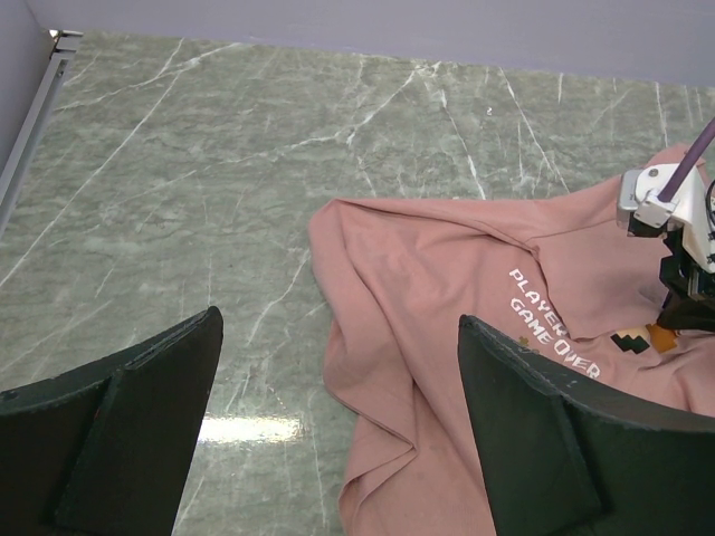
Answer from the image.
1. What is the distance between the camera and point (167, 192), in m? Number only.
0.434
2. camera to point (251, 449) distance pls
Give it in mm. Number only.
337
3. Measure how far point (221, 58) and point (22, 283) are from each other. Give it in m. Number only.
0.339
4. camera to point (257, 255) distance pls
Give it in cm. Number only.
41.5
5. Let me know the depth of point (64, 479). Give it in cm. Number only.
7.1
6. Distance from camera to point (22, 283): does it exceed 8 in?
Yes.
